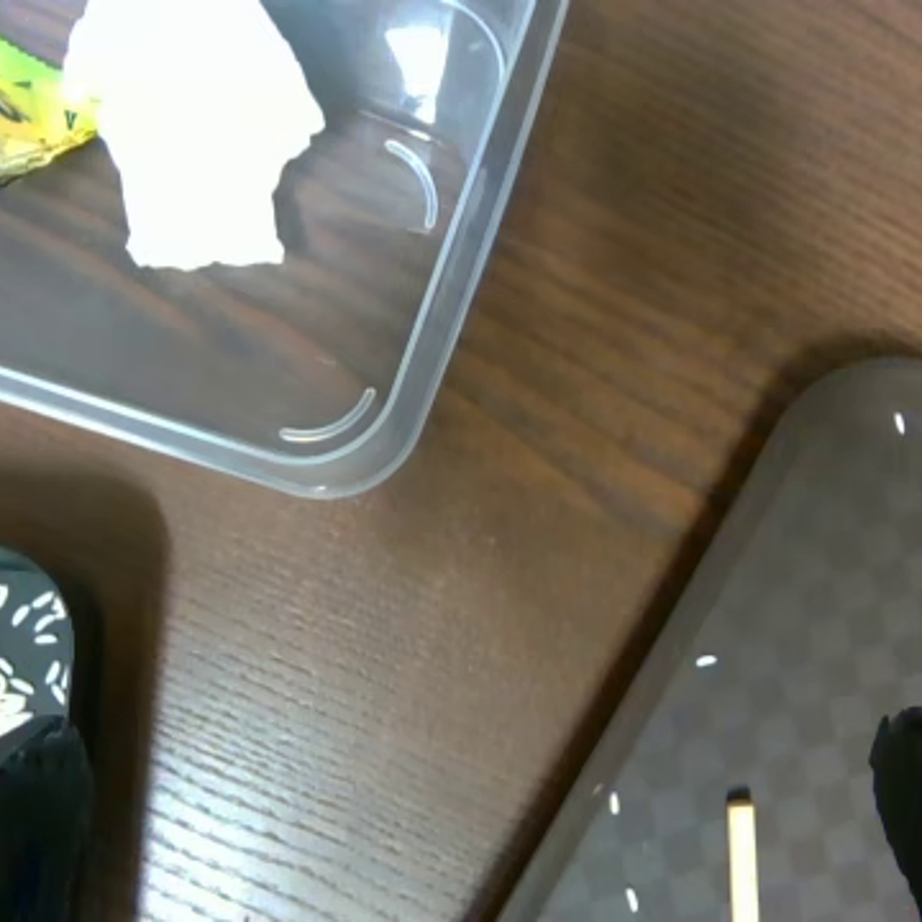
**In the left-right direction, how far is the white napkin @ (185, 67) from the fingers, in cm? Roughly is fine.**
Close to 8 centimetres to the left.

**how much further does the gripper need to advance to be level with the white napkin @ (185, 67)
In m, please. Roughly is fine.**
0.17 metres.

